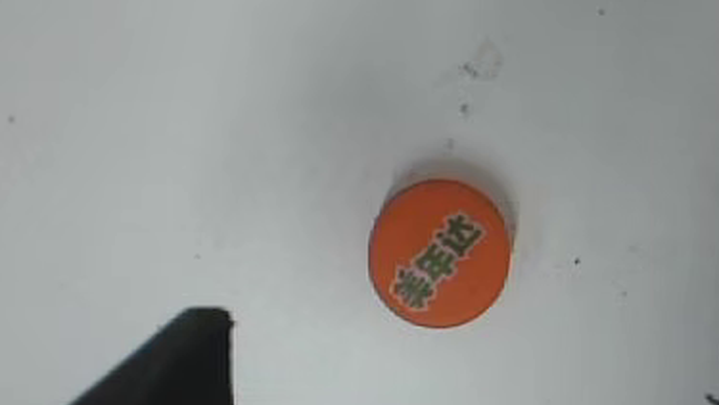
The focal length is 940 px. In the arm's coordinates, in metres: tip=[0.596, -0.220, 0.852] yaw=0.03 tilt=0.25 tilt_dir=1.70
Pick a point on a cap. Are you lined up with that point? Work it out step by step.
Cap: pixel (438, 250)
Going straight down, the gripper lands at: (486, 257)
Error right in the image ~ -0.009 m
Error up in the image ~ 0.001 m
Image right, in the arm's axes = (cos(yaw), sin(yaw)) = (cos(0.03), sin(0.03)) = (1.000, 0.030)
Image up, in the arm's axes = (-sin(yaw), cos(yaw)) = (-0.030, 1.000)
Move = error right * image right + error up * image up = -0.009 * (1.000, 0.030) + 0.001 * (-0.030, 1.000) = (-0.009, 0.001) m
Goal = tip + move = (0.596, -0.220) + (-0.009, 0.001) = (0.587, -0.219) m
Distance to move = sqrt((-0.009)**2 + 0.001**2) = 0.009 m
Lined up (within 0.02 m)? 0.009 < 0.02, so yes
